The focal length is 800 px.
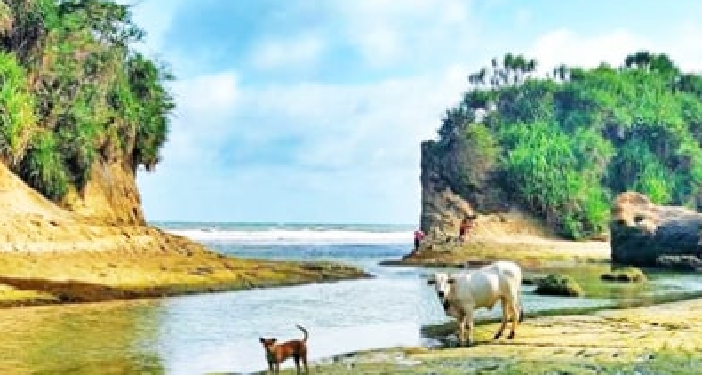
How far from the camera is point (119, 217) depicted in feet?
140

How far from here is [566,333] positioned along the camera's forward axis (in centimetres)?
1629

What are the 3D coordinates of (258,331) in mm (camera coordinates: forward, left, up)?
(19349, 2222, -3477)

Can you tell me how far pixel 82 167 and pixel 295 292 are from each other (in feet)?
51.6

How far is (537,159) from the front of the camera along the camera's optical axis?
69.1 m

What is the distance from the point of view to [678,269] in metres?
44.2

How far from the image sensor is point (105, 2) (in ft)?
148

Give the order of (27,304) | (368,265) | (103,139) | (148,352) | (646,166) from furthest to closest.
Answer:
(646,166) > (368,265) > (103,139) > (27,304) > (148,352)

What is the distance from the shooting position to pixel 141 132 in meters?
46.8

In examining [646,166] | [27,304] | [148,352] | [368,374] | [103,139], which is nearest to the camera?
[368,374]

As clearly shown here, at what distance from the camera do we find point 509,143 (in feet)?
240

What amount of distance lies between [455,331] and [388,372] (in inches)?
251

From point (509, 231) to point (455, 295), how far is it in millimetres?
51417

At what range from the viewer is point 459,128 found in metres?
74.9

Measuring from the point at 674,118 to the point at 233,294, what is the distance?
6143 centimetres

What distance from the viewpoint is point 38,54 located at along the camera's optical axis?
134 feet

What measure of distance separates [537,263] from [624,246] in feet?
21.6

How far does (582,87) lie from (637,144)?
7.91 metres

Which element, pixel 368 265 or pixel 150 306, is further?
pixel 368 265

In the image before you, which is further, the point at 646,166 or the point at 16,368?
the point at 646,166

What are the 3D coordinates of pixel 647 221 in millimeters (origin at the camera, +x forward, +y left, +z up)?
(48246, -18116, -2057)

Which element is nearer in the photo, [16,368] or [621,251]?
[16,368]

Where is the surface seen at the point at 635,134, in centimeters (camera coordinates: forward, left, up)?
(7800, -2791, 523)
